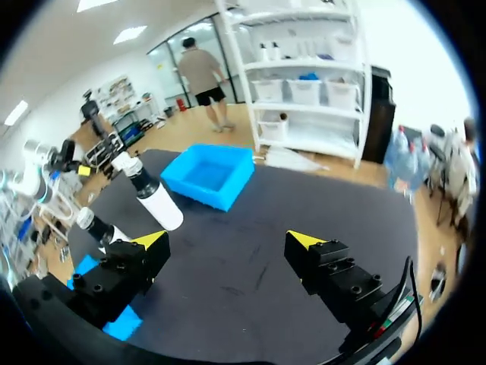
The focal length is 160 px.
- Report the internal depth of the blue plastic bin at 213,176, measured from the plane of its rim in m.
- 0.069 m
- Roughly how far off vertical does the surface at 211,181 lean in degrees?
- 89°
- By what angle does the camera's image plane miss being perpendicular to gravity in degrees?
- 46°
